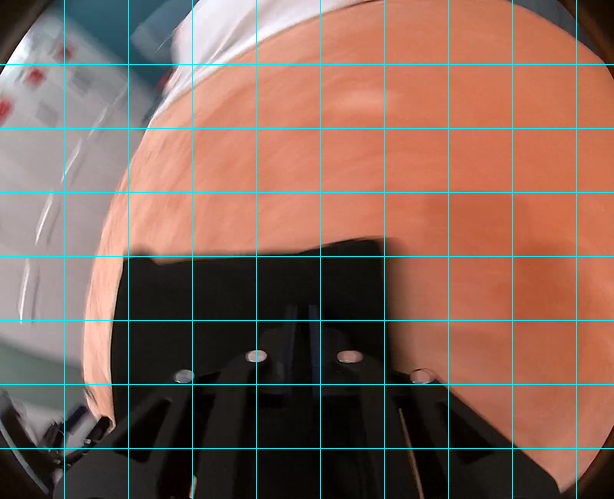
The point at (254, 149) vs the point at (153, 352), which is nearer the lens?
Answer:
The point at (153, 352).
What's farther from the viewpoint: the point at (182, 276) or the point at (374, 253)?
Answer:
The point at (182, 276).
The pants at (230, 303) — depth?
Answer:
166 millimetres.
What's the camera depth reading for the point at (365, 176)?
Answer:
178 millimetres.
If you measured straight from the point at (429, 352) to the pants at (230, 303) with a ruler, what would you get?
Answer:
139 millimetres.
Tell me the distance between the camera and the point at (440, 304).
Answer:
120 millimetres.
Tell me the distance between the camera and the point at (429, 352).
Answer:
112 millimetres.
